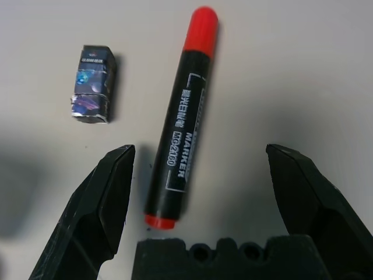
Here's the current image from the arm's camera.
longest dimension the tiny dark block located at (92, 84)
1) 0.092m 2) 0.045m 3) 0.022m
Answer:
2)
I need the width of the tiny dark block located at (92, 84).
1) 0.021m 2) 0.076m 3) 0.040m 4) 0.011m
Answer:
1)
